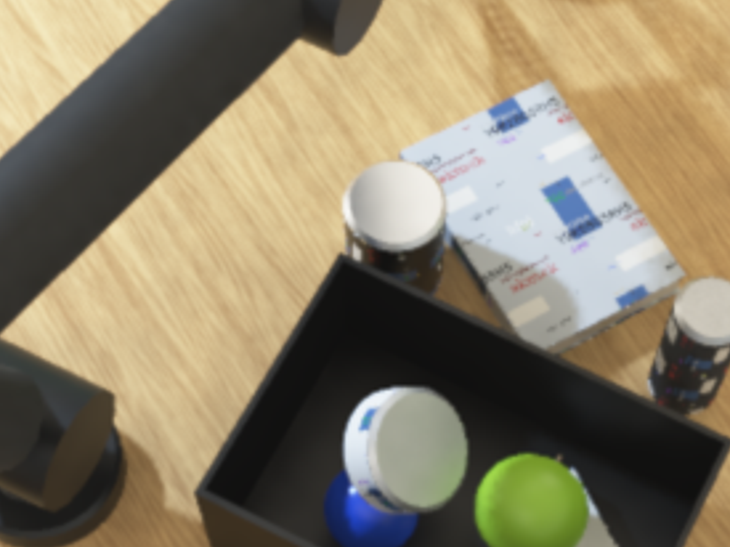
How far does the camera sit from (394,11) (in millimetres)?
1432

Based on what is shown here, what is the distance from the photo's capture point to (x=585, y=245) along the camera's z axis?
130.2cm

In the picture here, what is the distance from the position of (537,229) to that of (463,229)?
2.23 inches

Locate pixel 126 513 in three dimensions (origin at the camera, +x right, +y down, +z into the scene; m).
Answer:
(-0.172, 0.173, 1.238)

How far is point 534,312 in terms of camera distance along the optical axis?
1277 mm

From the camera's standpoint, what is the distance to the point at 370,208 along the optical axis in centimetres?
122.3

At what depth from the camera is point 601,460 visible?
1.25 metres

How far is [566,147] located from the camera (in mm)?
1341

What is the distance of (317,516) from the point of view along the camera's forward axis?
123.2cm

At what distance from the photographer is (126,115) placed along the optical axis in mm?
986

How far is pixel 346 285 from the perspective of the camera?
122.6 centimetres

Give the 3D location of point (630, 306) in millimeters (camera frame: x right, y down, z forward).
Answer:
(201, 25, 1290)

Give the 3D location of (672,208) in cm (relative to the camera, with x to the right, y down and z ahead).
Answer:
(24.3, -5.1, 134.7)
